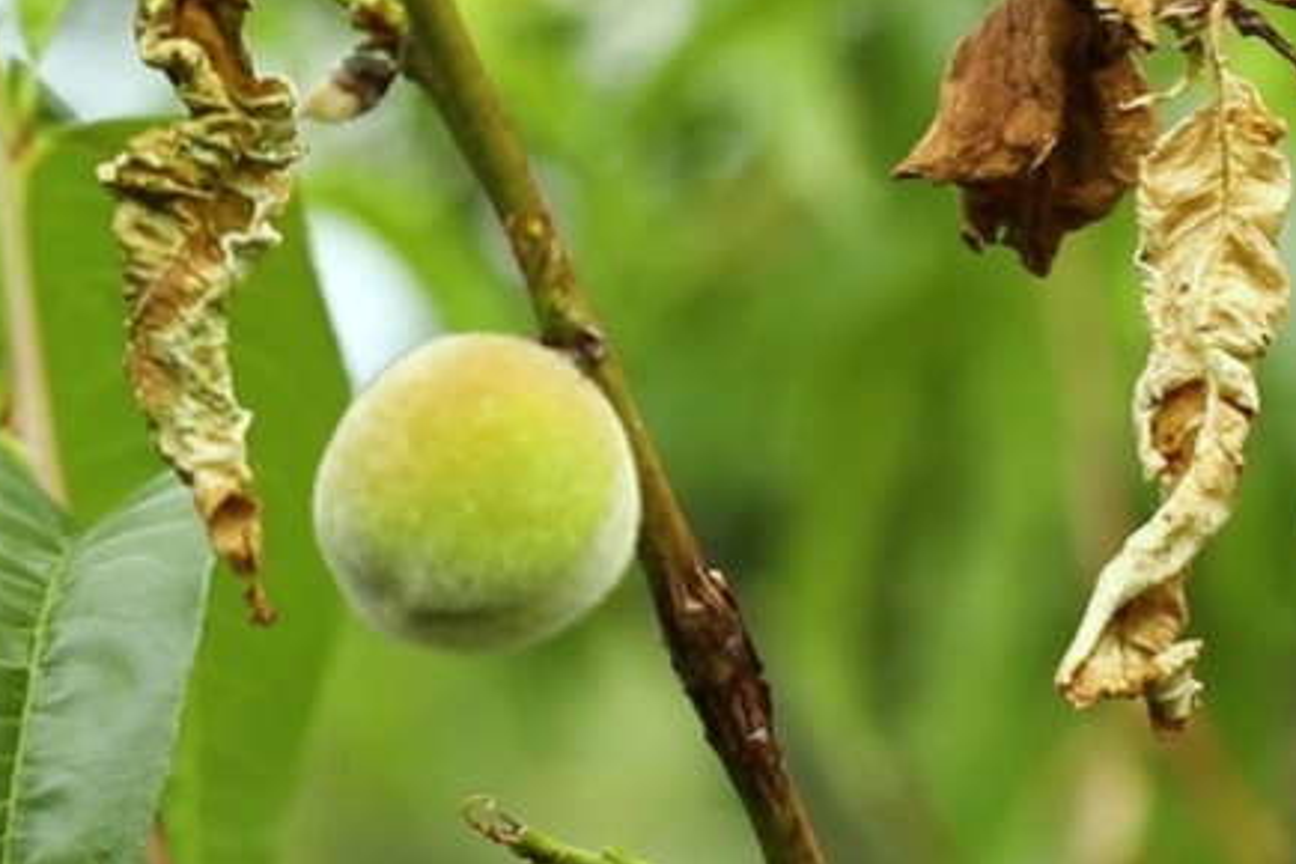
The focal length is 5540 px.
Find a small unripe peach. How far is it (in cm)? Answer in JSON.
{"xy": [478, 493], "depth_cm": 50.6}
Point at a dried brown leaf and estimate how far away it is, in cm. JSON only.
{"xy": [198, 218], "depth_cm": 50.9}
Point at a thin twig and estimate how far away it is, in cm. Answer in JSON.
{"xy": [466, 123], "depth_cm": 50.0}
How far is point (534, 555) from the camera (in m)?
0.509
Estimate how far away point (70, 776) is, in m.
0.502
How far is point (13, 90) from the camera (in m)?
0.599
